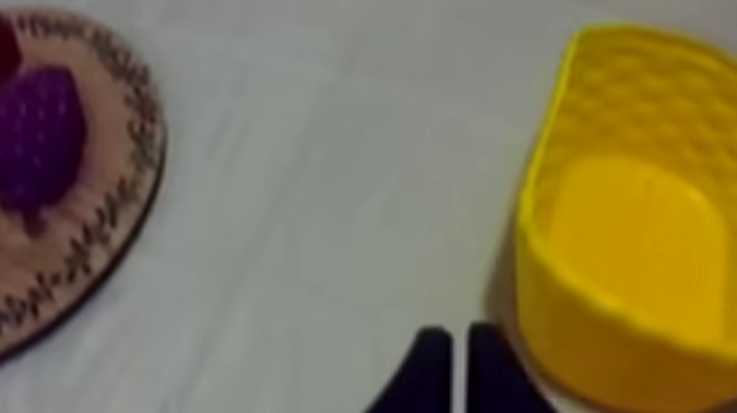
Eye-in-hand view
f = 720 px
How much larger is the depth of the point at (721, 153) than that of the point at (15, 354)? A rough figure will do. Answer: roughly 8cm
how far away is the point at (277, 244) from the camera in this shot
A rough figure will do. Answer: roughly 41cm
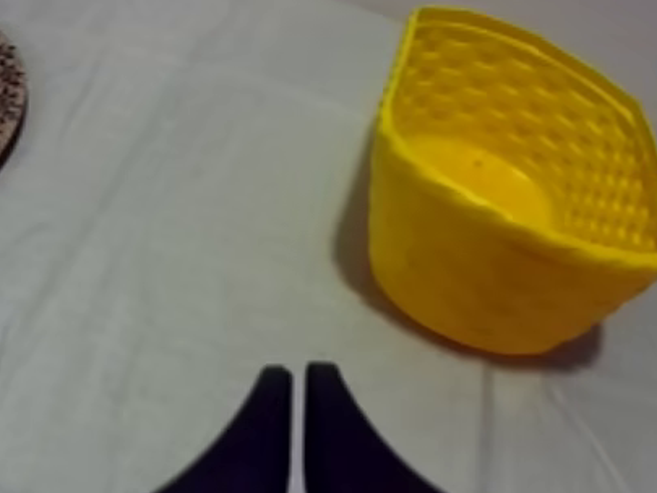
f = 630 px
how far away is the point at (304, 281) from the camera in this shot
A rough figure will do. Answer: roughly 34cm
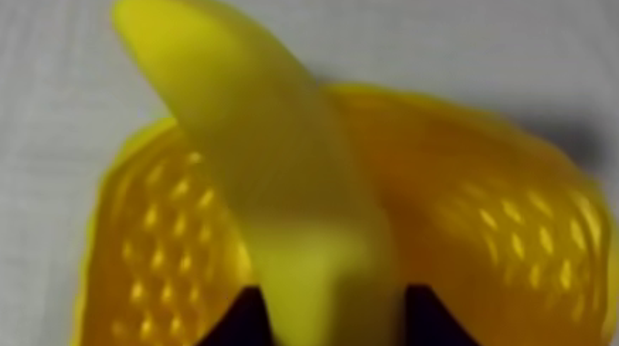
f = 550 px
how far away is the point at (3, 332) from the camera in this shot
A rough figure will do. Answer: roughly 27cm
